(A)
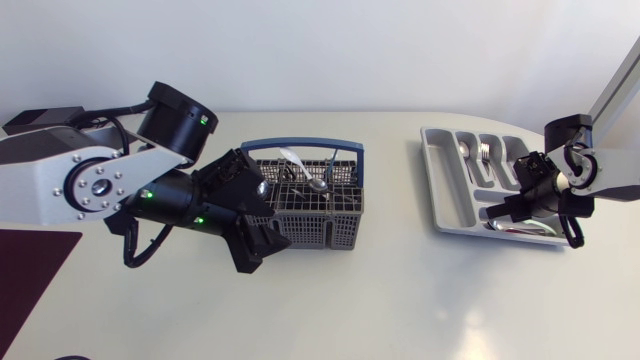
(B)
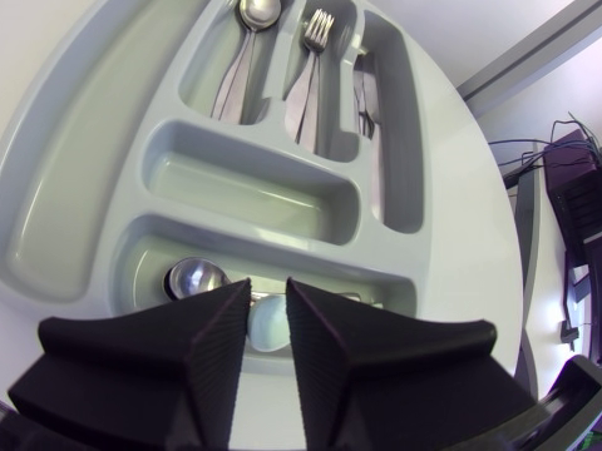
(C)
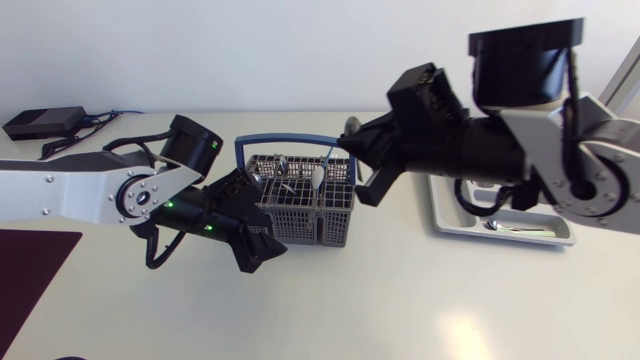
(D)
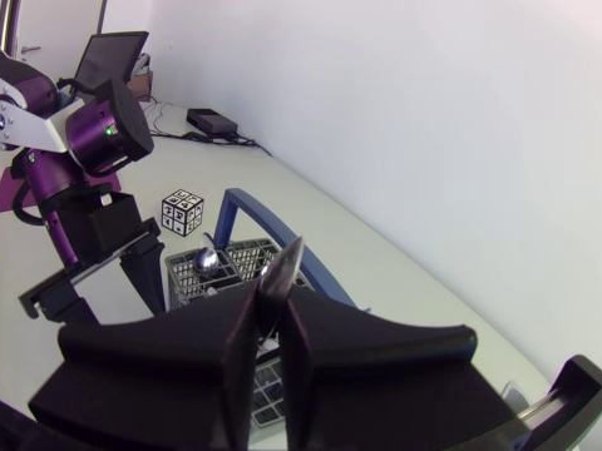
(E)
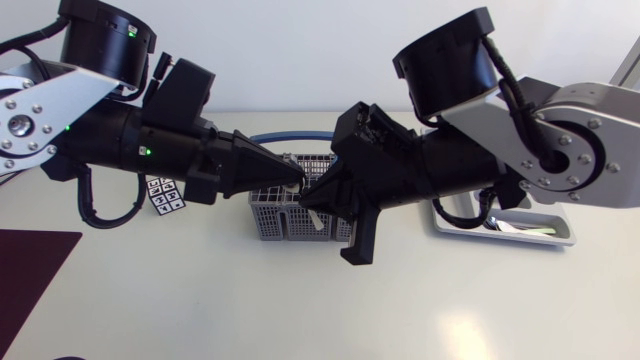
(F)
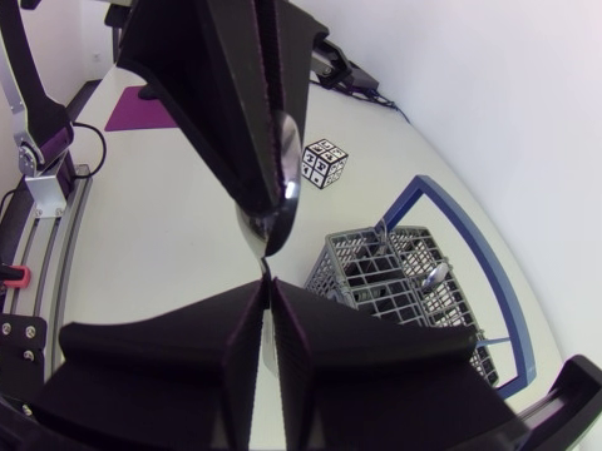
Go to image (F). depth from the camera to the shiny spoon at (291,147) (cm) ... 7
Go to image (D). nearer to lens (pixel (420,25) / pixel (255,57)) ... pixel (420,25)
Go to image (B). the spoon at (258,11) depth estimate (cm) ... 22
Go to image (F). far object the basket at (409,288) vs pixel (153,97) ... pixel (153,97)
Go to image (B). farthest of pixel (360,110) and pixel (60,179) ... pixel (360,110)
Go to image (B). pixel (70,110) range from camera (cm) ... 13
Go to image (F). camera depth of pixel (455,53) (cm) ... 64
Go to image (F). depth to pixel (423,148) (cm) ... 77
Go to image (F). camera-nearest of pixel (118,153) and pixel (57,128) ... pixel (57,128)
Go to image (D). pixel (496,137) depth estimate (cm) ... 49
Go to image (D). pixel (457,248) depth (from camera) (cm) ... 61
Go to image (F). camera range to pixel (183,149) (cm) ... 51
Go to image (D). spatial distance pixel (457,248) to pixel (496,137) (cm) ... 27
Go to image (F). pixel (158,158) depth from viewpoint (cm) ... 47
